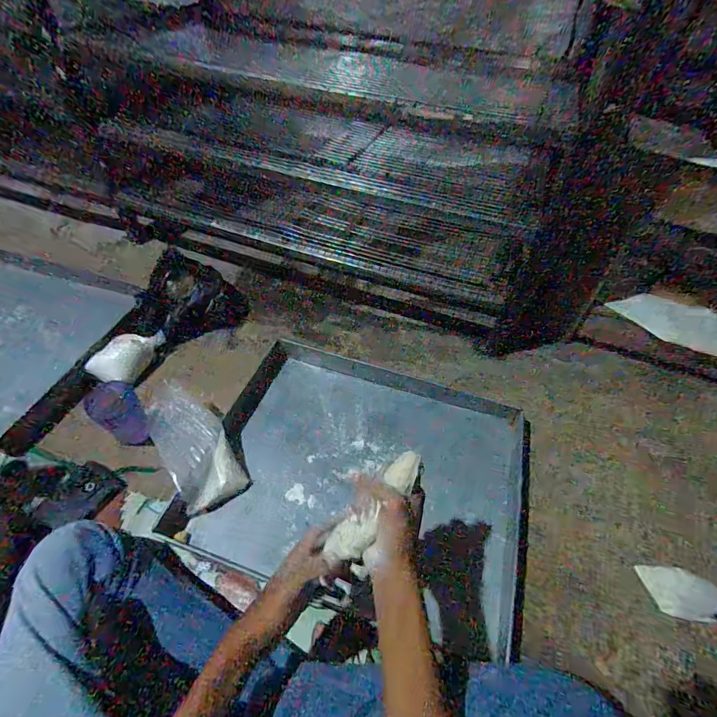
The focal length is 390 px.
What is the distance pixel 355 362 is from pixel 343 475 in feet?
0.774

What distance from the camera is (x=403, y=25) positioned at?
0.693 meters

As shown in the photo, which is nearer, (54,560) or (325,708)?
(325,708)

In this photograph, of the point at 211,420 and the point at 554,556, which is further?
the point at 211,420

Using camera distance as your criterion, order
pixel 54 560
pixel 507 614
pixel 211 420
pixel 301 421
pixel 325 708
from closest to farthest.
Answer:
1. pixel 325 708
2. pixel 54 560
3. pixel 507 614
4. pixel 211 420
5. pixel 301 421

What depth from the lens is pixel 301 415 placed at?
0.753m

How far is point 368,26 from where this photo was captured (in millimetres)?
696

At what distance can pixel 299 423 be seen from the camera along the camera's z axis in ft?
2.438

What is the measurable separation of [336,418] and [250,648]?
1.286ft

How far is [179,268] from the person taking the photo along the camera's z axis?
80.9cm

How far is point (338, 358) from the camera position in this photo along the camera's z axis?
2.683 ft

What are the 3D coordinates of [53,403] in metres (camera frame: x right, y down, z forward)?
(-0.519, 0.076, 0.663)

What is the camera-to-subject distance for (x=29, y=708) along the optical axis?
38.3cm

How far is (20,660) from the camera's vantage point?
40.6cm

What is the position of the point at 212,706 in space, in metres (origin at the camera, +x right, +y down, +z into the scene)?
(-0.149, 0.357, 0.400)

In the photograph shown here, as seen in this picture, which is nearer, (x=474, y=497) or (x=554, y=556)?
(x=554, y=556)

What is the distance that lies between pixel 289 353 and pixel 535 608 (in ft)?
1.962

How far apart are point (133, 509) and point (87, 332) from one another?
0.344 metres

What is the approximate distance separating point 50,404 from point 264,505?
0.401 metres

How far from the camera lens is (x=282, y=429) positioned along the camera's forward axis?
2.393ft

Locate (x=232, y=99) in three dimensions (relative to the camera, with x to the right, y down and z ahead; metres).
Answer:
(-0.214, -0.438, 0.660)

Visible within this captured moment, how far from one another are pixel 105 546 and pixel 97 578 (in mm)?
37

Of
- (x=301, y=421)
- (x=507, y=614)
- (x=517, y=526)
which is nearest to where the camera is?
(x=507, y=614)
